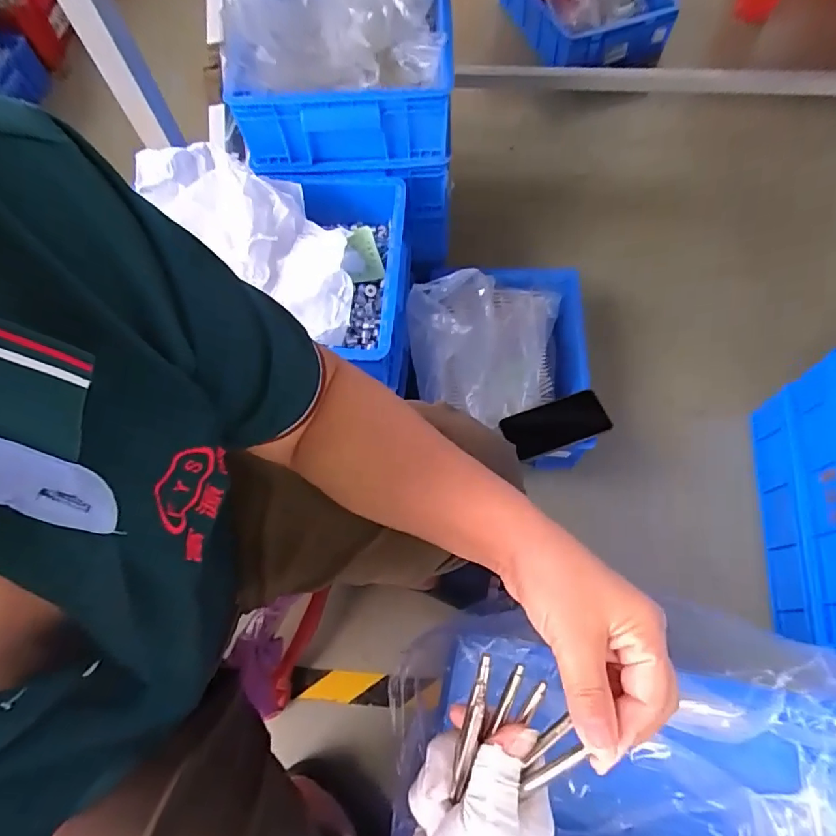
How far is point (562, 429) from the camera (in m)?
0.771
